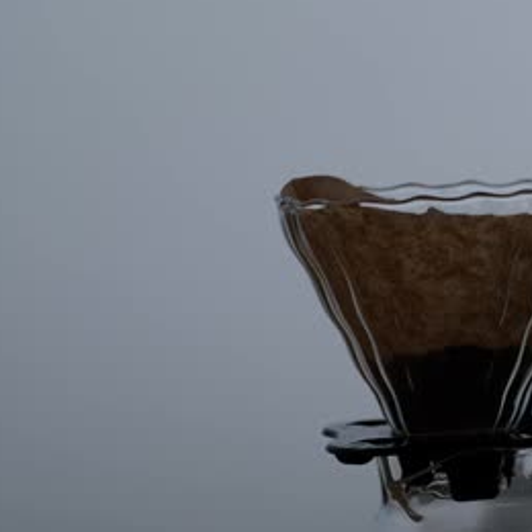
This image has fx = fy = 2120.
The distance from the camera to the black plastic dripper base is 76.4 centimeters.
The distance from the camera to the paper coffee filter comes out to 79.0 centimeters.
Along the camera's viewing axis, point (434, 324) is 78.9 centimeters out.
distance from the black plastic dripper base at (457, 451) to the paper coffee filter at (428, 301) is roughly 6.0 centimeters
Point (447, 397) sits 78.1 centimeters from the camera.
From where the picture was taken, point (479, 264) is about 79.1 centimeters away.
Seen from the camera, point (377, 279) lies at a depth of 79.3 centimeters.
